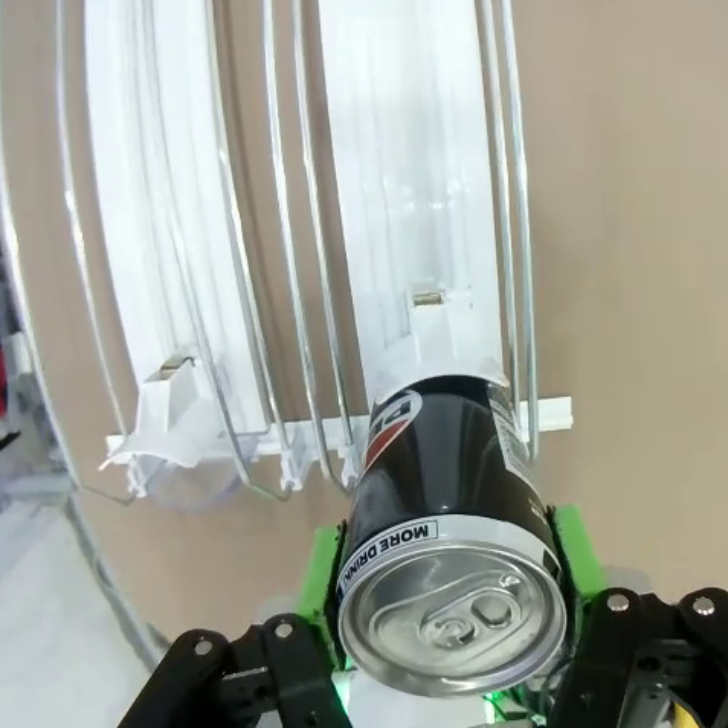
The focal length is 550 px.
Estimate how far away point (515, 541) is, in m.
0.114
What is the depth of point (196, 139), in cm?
20.9
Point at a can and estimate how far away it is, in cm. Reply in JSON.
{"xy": [449, 599], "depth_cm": 11.4}
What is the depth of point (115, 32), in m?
0.186
